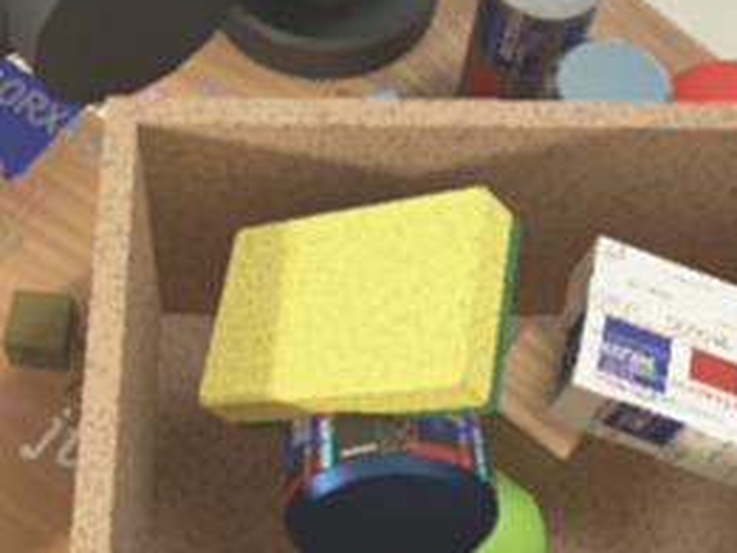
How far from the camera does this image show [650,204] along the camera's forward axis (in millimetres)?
552

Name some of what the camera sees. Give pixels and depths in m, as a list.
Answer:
- block [40, 331]: 0.598 m
- can [529, 12]: 0.569 m
- sponge [368, 314]: 0.450 m

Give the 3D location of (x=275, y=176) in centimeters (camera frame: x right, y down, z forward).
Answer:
(-3.6, -3.9, 52.1)

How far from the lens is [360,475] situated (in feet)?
1.453

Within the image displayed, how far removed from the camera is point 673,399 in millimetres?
497

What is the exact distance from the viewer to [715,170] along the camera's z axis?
1.738ft

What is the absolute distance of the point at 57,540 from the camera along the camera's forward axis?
0.585 m

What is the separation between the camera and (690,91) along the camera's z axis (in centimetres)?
63.1

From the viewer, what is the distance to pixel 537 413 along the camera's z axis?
1.698 ft

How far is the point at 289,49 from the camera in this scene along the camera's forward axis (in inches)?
26.62

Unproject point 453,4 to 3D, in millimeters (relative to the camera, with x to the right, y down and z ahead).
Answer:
(47, -150, 733)
